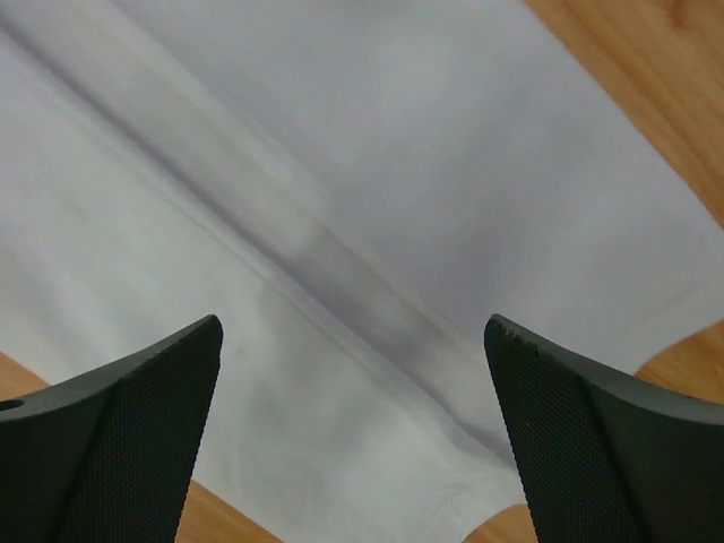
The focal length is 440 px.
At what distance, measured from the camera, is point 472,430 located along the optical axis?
20.7cm

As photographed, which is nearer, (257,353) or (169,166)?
(169,166)

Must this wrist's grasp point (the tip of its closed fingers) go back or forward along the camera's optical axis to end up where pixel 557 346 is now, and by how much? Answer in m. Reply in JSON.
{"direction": "back", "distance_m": 0.036}

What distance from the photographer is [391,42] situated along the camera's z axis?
0.17 meters

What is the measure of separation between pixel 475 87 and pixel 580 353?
0.13 meters

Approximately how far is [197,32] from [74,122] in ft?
0.19

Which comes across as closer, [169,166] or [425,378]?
[169,166]

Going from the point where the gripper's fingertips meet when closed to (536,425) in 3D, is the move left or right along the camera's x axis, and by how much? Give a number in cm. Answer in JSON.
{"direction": "right", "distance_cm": 4.7}

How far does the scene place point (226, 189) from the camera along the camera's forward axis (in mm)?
174

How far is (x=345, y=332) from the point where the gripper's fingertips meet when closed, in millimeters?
43

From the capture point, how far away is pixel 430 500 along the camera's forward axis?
0.703 feet

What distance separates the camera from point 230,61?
0.16m

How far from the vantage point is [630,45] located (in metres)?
0.17

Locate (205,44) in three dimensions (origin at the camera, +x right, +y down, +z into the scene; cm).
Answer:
(-5.6, -8.3, 16.1)

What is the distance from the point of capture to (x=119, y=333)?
18.4 centimetres

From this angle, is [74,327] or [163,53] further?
[74,327]

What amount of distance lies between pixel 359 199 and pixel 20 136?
13.0 centimetres

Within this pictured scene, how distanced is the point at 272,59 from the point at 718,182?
196mm

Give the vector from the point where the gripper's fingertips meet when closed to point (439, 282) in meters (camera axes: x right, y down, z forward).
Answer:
(0.037, -0.015, 0.040)

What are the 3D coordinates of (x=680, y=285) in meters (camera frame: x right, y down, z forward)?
(0.148, 0.007, 0.198)

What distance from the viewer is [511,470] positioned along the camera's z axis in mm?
214

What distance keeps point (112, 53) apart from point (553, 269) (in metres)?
0.20

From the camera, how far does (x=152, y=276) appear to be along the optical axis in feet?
0.59

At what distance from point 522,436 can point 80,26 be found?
20.1 centimetres

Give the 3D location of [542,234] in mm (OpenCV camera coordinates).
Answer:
(80, -15, 188)
